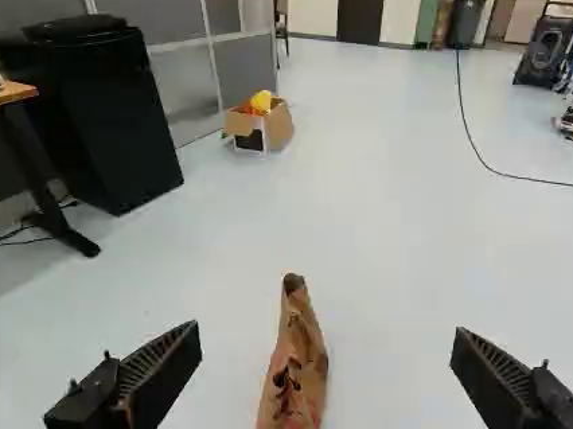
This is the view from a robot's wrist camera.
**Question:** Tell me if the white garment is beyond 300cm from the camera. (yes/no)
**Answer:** I can't spot any white garment.

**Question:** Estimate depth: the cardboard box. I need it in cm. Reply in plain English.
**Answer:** Roughly 237.7cm from the viewpoint.

